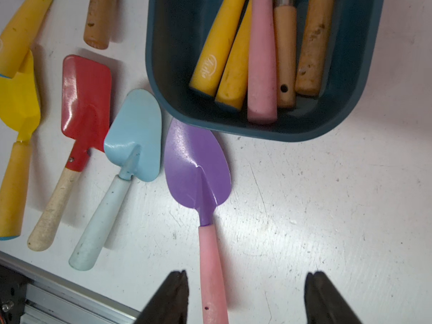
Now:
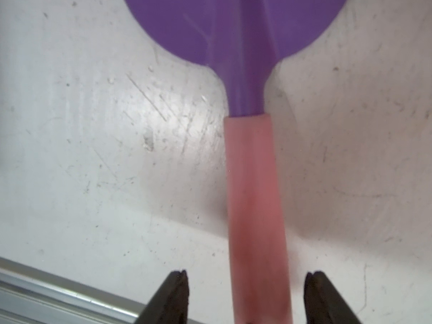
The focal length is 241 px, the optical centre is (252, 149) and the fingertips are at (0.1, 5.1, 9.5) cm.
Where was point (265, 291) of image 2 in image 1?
[211, 292]
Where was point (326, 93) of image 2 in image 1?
[233, 216]
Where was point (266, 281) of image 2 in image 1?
[212, 288]
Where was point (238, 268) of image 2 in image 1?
[202, 283]
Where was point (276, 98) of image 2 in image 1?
[217, 218]
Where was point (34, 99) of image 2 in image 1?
[136, 220]
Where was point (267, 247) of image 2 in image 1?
[211, 273]
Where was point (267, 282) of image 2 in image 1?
[212, 288]
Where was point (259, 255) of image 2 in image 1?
[208, 275]
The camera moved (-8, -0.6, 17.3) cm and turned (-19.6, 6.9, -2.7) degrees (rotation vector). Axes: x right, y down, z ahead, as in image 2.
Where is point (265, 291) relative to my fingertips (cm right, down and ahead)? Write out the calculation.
Same point in image 1: (211, 292)
Lens distortion: small, but non-square pixels can throw off triangulation
Estimated depth ≈ 8.8 cm
Right of the camera ≈ 0.5 cm
Down from the camera ≈ 4.8 cm
From the fingertips = (right, down, depth) - fingertips = (0.5, 4.8, 8.8) - (0.1, 5.1, 9.5) = (0.4, -0.3, -0.7) cm
Between the fingers? yes
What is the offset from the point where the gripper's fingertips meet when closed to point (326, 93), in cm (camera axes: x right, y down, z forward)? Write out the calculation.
Same point in image 1: (233, 216)
Lens distortion: small
Corrected for the turn = (233, 216) rotated by (19.6, -6.9, 2.7) degrees = (203, 131)
Disparity in x = 203 - 326 = -123 px
Pixels from centre = 203 - 252 = -49 px
Depth = (focal length × move right - pixels from centre × move ahead) / disparity = (241 × (-8) - (-49) × 17.3) / (-123) = (-1928 - (-847.7)) / (-123) = -1080.3 / (-123) = 8.8 cm
Right of the camera = (x - centre x) × depth / focal length = (326 - 252) × 8.8 / 241 = 2.7 cm
Down from the camera = (y - centre y) × depth / focal length = (93 - 149) × 8.8 / 241 = -2.0 cm
From the fingertips = (right, down, depth) - fingertips = (2.7, -2.0, 8.8) - (0.1, 5.1, 9.5) = (2.6, -7.1, -0.7) cm
Between the fingers? no
